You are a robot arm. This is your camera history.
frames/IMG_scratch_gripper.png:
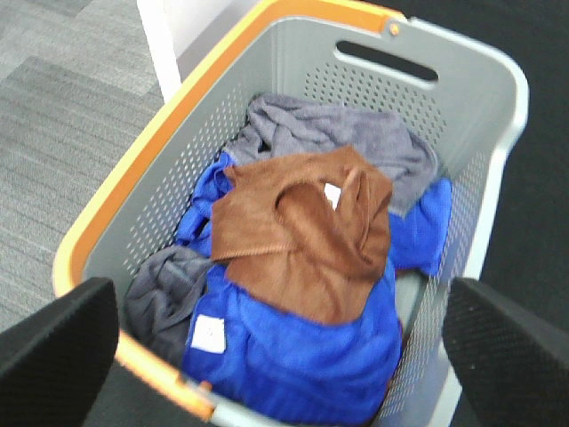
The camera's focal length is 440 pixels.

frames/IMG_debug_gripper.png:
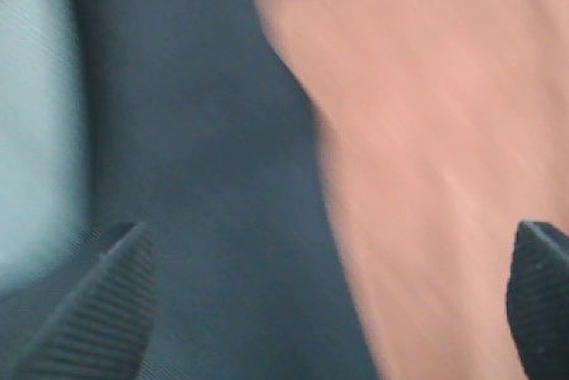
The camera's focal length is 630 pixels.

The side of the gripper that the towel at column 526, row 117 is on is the right.
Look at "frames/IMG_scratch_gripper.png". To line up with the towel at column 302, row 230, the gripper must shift right.
